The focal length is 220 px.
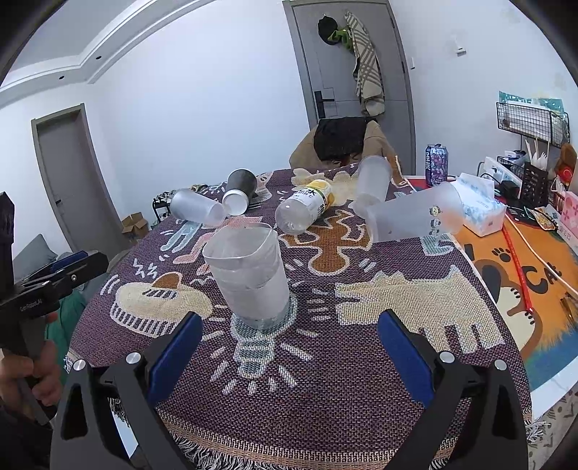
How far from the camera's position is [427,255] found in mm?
278

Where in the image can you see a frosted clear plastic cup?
[249, 275]

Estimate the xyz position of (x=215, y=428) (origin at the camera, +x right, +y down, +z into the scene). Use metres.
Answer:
(-0.065, 0.161, 0.141)

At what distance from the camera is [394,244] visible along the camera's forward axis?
0.315 metres

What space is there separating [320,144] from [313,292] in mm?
979

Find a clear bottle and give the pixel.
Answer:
(303, 210)

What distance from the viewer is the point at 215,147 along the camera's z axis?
1.798 m

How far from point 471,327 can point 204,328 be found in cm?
30.9

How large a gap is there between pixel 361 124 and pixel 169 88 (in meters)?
1.829

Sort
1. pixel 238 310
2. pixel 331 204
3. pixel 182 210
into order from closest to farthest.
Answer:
pixel 238 310, pixel 331 204, pixel 182 210

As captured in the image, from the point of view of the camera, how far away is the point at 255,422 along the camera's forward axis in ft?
0.479

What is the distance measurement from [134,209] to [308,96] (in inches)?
94.12

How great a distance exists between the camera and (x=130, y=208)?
230.9cm

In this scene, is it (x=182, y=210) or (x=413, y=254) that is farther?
(x=182, y=210)

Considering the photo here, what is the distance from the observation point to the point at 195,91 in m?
1.496

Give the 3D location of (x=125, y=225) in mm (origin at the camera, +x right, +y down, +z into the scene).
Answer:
(-2147, -299, 2323)

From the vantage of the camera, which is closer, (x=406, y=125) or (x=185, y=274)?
(x=185, y=274)

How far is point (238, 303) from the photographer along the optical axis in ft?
0.672

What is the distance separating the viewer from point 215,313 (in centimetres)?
26.5

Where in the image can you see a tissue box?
[481,208]
